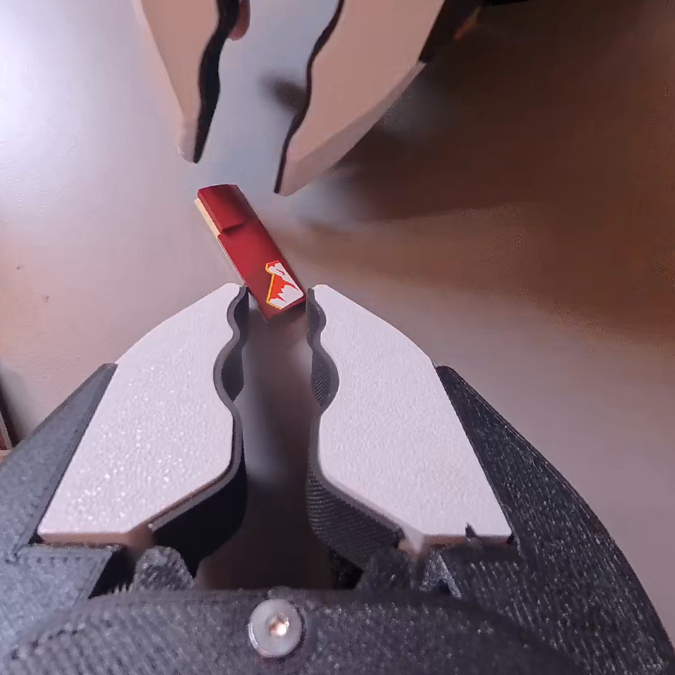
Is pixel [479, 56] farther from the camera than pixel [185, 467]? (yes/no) Yes.
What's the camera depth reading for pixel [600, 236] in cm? Roughly 17.1 centimeters.
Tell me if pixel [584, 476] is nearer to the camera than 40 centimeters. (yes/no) Yes.
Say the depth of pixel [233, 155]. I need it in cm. Roughly 15.5 centimeters.
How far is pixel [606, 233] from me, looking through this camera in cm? Roughly 17.2 centimeters.
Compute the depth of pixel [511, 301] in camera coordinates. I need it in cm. Roughly 16.1 centimeters.
